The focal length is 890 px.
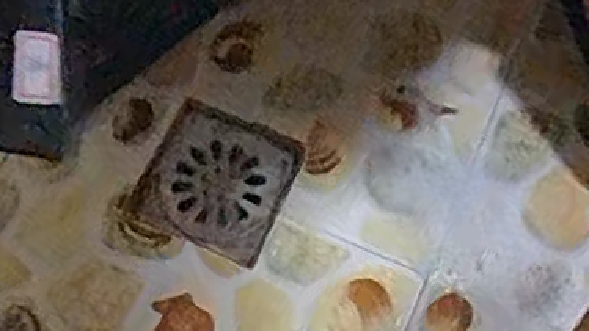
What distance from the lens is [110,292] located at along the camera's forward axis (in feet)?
1.908

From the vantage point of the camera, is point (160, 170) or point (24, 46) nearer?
point (24, 46)

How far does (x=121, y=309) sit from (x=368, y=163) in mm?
195

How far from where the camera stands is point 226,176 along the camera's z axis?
62.9 centimetres

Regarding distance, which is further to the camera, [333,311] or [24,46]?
[333,311]

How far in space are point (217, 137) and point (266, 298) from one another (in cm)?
12.7

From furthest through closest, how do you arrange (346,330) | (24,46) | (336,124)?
(336,124) > (346,330) > (24,46)

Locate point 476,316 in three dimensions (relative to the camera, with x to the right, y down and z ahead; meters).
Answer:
(0.120, 0.099, 0.579)

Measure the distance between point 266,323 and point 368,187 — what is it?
11.8cm

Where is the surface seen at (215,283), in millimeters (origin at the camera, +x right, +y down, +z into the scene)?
(-52, 78, 585)

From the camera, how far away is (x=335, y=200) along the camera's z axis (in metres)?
0.609

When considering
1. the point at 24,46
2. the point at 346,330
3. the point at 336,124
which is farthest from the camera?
the point at 336,124

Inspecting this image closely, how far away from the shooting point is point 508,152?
625mm

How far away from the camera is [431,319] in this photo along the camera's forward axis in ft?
1.900

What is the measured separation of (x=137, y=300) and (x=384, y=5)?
0.940 feet

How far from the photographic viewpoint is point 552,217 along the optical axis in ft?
1.979

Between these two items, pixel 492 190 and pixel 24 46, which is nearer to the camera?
pixel 24 46

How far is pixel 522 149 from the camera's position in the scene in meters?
0.626

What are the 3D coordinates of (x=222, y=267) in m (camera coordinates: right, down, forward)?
(-0.048, 0.068, 0.590)

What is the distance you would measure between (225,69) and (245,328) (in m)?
0.193

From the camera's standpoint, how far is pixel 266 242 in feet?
1.966

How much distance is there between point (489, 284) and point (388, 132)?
12.8 centimetres

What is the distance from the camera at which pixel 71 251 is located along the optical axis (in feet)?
1.963
